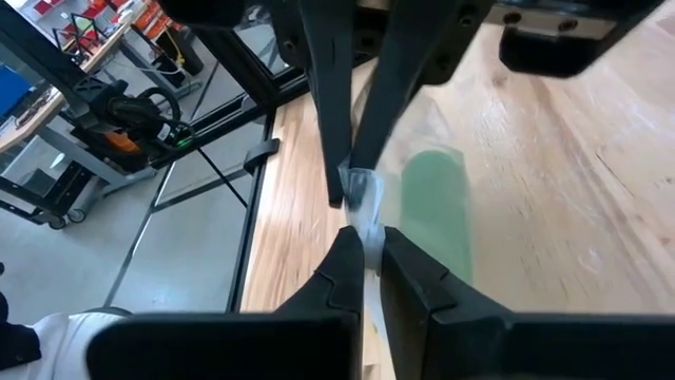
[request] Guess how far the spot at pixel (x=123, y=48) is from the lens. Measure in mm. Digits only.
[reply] 2987
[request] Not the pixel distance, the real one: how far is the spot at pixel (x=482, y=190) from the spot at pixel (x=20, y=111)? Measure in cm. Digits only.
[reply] 326.1
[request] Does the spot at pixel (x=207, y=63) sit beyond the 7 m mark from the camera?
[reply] No.
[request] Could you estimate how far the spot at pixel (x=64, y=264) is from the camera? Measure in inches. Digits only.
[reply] 100.4
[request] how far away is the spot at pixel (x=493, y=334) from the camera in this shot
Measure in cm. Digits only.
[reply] 4.2
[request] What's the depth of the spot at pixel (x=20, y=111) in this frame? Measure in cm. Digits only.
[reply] 243.0
